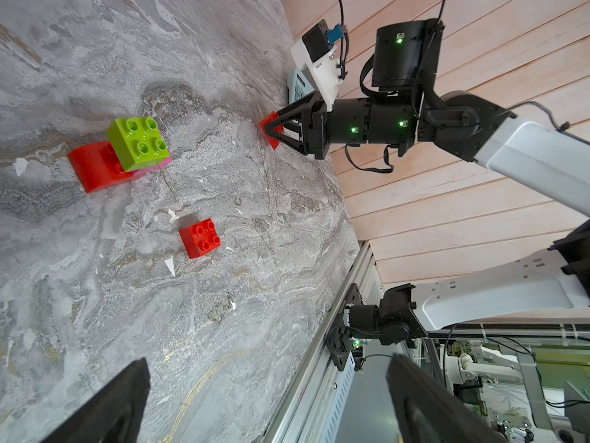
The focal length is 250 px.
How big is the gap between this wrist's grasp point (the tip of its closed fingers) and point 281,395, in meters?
0.287

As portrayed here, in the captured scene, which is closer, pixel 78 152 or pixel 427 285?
pixel 78 152

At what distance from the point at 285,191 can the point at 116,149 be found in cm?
29.6

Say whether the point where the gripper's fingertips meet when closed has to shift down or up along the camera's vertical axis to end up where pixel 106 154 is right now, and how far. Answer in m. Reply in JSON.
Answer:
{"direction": "up", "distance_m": 0.103}

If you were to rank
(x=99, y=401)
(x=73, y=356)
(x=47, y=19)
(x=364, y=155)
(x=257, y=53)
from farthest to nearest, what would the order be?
(x=364, y=155), (x=257, y=53), (x=47, y=19), (x=73, y=356), (x=99, y=401)

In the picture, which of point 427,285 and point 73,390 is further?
point 427,285

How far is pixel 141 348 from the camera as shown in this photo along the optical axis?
0.195m

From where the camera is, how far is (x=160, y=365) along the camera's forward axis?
0.206 metres

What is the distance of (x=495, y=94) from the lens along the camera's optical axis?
579 millimetres

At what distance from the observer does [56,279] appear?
0.522 ft

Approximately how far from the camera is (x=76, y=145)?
7.43 inches

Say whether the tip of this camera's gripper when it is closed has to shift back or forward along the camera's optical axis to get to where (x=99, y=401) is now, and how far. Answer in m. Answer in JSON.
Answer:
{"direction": "back", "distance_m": 0.029}

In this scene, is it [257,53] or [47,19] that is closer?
[47,19]

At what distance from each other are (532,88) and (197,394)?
76.8cm

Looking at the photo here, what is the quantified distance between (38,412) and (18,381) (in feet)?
0.074

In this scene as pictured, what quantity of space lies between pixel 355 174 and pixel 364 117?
404 mm

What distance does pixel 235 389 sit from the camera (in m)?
0.267

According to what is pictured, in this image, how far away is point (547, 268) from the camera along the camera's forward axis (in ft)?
1.215

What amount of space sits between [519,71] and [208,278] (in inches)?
27.63

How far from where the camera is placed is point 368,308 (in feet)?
1.675

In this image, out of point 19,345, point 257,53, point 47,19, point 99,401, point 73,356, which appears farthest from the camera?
point 257,53

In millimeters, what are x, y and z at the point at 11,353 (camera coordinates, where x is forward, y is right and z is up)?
(134, -175, -76)

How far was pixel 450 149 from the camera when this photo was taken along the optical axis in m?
0.322

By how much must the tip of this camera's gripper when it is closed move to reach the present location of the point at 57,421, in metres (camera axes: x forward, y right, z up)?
(0.050, -0.146, -0.070)

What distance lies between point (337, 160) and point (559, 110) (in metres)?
0.442

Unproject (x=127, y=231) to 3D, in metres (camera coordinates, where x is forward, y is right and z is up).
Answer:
(0.207, -0.150, -0.008)

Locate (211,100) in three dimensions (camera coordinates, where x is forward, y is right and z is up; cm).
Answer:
(33.6, -11.7, 15.6)
